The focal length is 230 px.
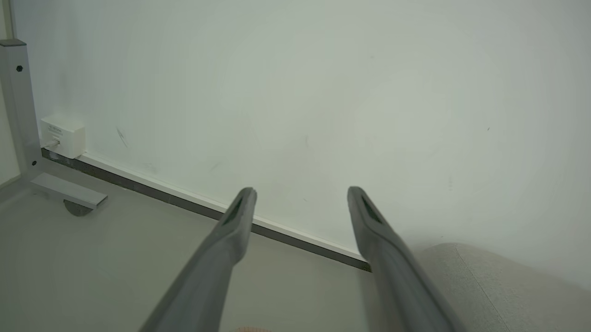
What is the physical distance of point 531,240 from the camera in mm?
738

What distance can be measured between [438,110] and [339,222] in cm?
42.3

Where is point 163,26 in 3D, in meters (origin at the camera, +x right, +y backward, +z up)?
(-0.287, -0.477, 0.328)

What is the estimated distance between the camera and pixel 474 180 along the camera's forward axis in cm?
63.5

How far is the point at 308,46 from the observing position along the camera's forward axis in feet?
1.60

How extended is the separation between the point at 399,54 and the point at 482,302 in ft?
1.84

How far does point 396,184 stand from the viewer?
2.153 feet

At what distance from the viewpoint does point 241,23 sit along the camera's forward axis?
0.47 meters

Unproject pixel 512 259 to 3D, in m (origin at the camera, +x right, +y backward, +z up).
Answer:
(0.800, -0.788, -0.308)

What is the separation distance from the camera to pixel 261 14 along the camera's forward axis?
462mm

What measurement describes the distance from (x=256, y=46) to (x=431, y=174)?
56.8 centimetres

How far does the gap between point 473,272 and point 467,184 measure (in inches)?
10.09

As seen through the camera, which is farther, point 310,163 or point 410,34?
point 310,163

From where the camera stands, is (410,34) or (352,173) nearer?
(410,34)

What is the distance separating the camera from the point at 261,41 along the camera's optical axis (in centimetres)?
48.7

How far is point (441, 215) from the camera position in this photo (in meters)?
0.71

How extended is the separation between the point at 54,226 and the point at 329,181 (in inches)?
28.06

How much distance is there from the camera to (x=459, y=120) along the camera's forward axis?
0.55 m

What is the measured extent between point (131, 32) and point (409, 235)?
3.142 ft

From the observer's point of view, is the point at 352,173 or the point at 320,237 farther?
the point at 320,237

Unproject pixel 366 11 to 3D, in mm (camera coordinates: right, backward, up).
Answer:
(146, -451, 338)
